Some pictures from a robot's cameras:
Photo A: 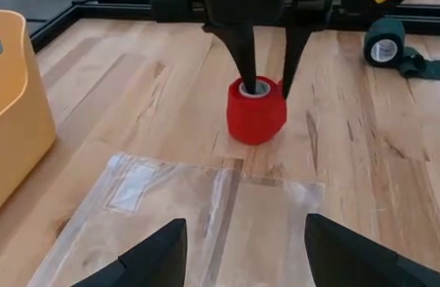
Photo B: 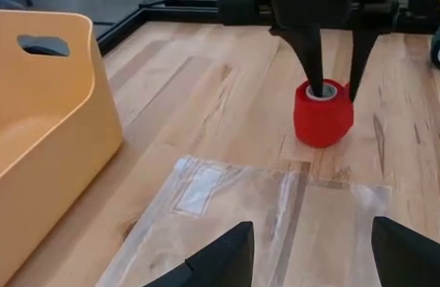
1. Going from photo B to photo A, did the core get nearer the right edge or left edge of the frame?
left edge
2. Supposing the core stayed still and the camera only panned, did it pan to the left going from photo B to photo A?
no
